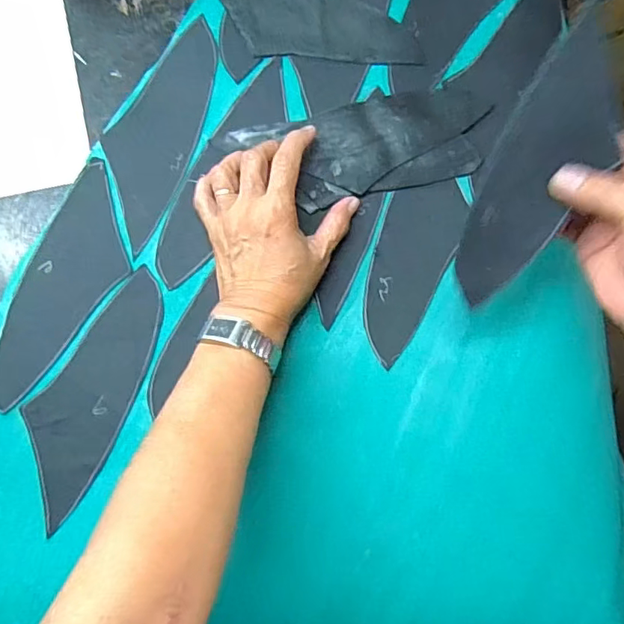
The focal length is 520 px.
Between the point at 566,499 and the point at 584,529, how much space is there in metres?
0.025

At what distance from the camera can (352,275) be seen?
1.393 feet

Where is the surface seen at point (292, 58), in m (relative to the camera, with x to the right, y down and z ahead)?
(-0.016, -0.213, 0.430)

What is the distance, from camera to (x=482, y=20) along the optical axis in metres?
0.436

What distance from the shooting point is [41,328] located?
1.365 feet

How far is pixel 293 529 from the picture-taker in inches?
16.05

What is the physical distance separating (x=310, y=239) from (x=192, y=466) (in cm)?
18.7

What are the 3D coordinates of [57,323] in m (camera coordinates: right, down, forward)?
(-0.206, 0.009, 0.419)

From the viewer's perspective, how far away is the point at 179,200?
1.386ft

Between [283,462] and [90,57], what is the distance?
368 millimetres

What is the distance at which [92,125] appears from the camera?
42.4cm

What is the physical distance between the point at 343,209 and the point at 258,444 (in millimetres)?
195

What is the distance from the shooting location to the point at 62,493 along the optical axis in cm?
41.1

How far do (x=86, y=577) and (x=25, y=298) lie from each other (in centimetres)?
24.4

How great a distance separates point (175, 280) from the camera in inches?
16.55

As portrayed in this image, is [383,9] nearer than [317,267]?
No

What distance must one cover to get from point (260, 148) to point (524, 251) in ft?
0.649

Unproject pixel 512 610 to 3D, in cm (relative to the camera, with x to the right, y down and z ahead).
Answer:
(14.8, 22.0, 40.2)

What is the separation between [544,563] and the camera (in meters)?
0.405
